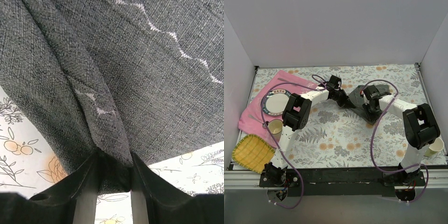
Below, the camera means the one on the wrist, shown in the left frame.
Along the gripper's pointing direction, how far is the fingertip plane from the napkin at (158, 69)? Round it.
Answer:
2 cm
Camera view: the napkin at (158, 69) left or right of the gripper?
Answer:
Right
